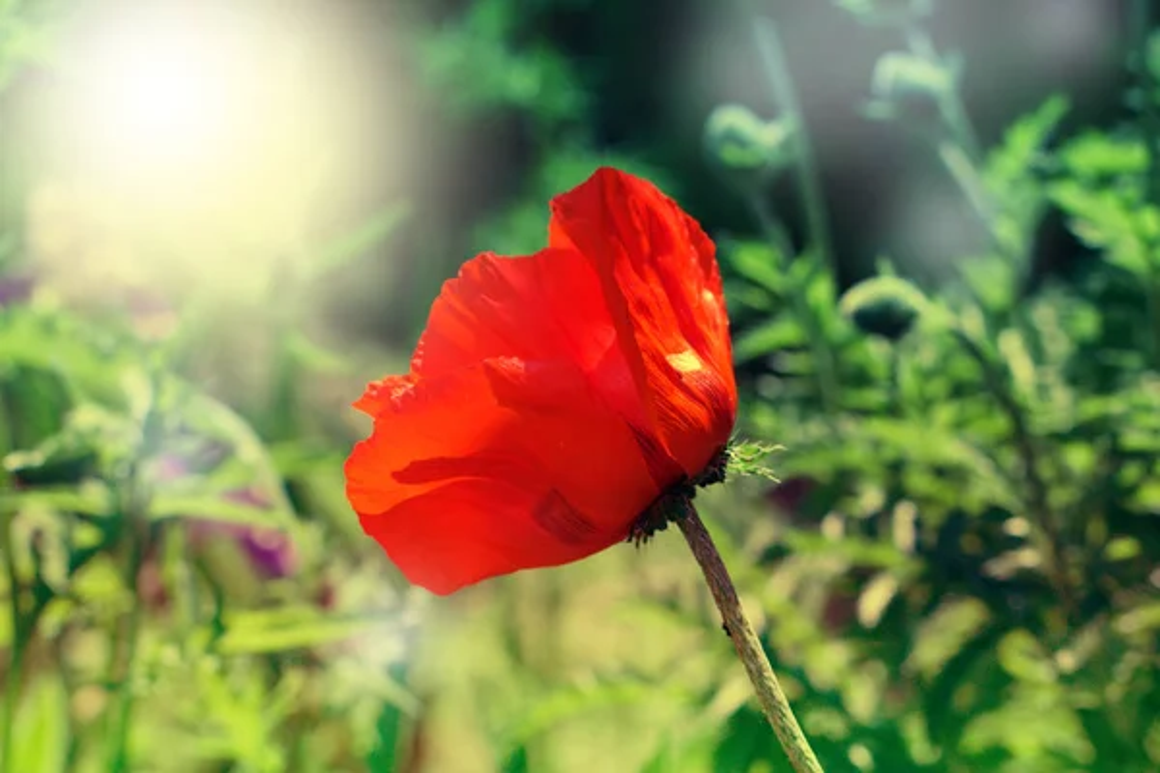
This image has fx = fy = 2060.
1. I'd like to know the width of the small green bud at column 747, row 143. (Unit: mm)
It's about 22 millimetres across.
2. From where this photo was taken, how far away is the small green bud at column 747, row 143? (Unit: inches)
27.5 inches from the camera.
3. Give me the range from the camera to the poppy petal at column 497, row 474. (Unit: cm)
Approximately 40.4 centimetres.
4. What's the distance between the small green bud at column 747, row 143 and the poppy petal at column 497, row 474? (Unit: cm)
roughly 32.0 centimetres
